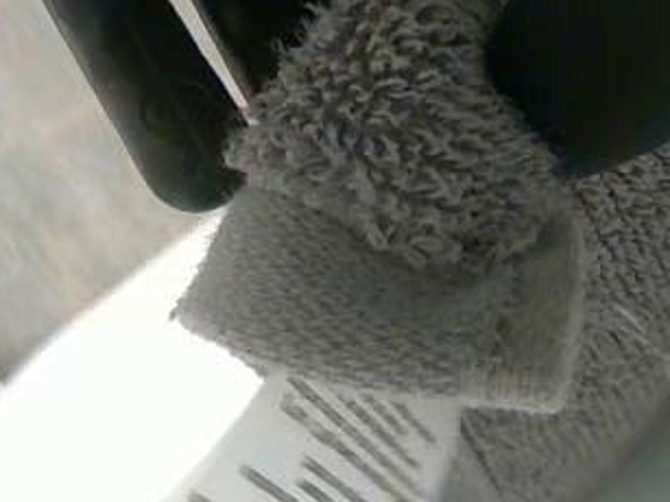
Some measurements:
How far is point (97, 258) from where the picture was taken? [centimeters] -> approx. 66.1 cm
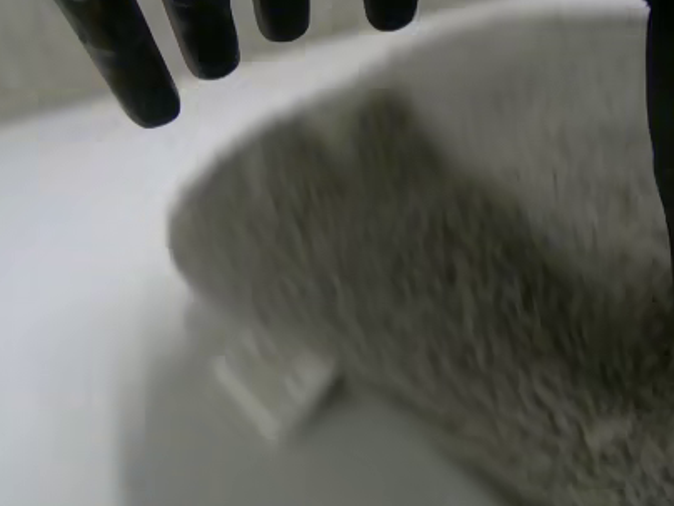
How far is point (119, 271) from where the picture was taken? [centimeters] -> approx. 42.7 cm
